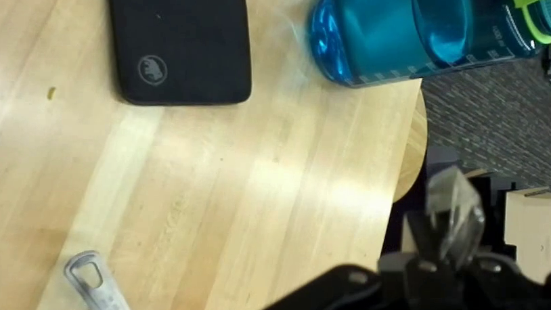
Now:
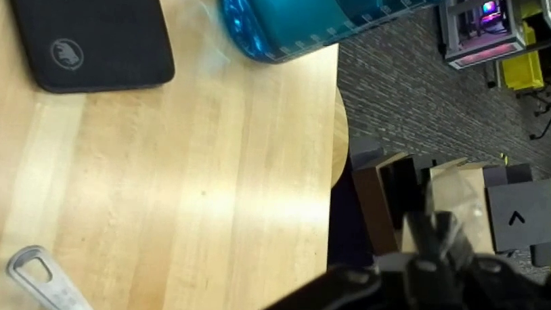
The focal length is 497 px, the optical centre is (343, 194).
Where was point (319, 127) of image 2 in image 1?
[388, 153]
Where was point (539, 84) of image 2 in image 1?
out of view
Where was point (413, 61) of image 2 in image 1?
[512, 73]
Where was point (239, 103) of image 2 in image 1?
[310, 124]
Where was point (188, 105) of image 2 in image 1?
[260, 123]
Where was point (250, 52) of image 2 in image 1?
[330, 75]
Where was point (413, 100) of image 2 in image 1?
[505, 114]
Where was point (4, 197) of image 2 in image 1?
[75, 198]
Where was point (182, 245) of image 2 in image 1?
[231, 258]
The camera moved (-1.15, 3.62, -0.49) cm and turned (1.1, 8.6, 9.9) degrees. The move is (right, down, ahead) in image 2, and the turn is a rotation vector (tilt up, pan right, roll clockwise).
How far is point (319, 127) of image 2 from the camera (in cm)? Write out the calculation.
Same point in image 1: (388, 153)
Lens distortion: small
Corrected for the turn = (388, 153) rotated by (-1.1, -8.6, -9.9) degrees = (307, 162)
Parallax in y = 162 - 127 = 35 px
Pixels from centre = 162 - 194 = -32 px
Depth = (focal length * move down - pixels from centre * move ahead) / parallax = (497 * 3.62 - (-32) * (-0.49)) / 35 = (1799.14 - 15.68) / 35 = 1783.46 / 35 = 51.0 cm
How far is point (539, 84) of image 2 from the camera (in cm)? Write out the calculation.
Same point in image 1: out of view, so can't triangulate
Depth ≈ 365.4 cm
